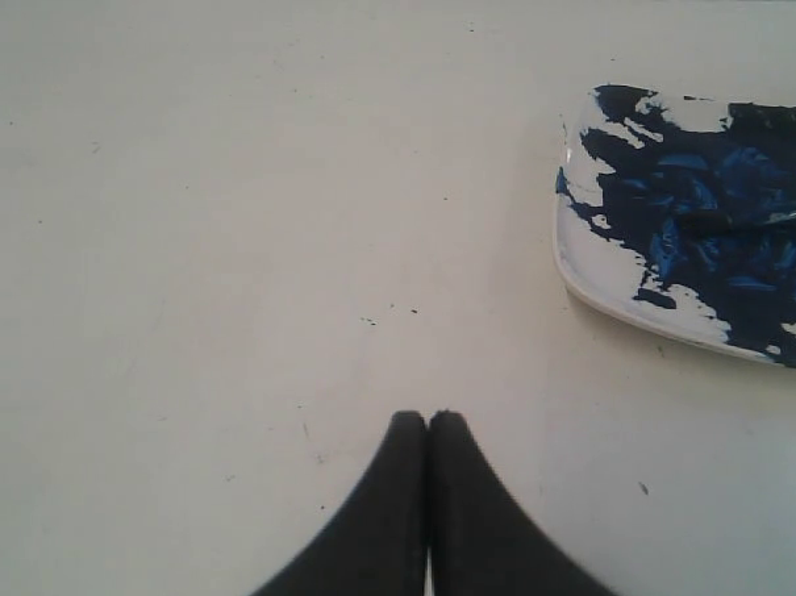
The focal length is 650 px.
The plate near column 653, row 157 is on the left or the right of the end effector? Use a full sentence.
Relative to the gripper, the plate is on the right.
what's the forward distance to the plate from the fingertips along the tool axis
Use a full sentence.
The approach depth from the fingertips to the plate is about 31.6 cm.
Up or down, and how much, to bring the fingers in line with the plate in the wrist camera picture? Use a full sentence.
On the wrist cam picture, the plate is away from where the fingers aim, vertically, by 0.3 cm up.
